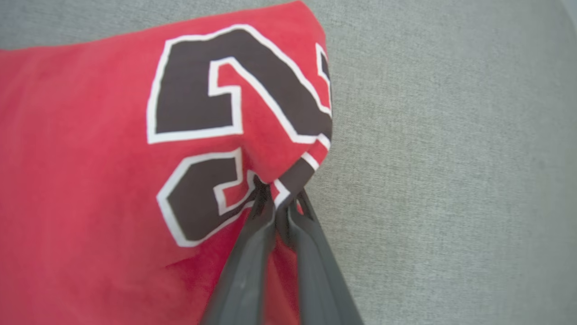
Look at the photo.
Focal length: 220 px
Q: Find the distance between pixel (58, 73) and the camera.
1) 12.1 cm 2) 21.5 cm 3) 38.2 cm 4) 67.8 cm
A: 1
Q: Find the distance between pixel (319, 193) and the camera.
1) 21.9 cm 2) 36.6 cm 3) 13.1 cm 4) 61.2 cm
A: 3
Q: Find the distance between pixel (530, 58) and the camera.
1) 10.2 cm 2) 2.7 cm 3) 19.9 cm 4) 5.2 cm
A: 3
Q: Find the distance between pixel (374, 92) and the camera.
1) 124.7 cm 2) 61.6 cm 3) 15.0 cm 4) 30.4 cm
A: 3
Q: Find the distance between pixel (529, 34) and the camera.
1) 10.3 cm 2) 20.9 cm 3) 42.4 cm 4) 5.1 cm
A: 2
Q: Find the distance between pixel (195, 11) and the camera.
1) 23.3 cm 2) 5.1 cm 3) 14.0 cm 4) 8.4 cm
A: 3
